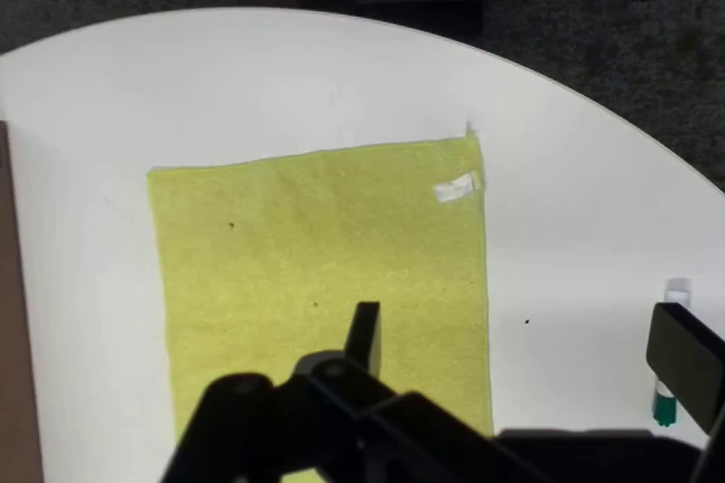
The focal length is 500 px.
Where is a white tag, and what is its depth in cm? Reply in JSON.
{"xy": [456, 188], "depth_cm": 44.8}
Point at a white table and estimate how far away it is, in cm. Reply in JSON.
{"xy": [578, 240], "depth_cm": 44.0}
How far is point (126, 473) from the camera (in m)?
0.528
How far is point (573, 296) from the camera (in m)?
0.446
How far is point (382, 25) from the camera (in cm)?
43.8
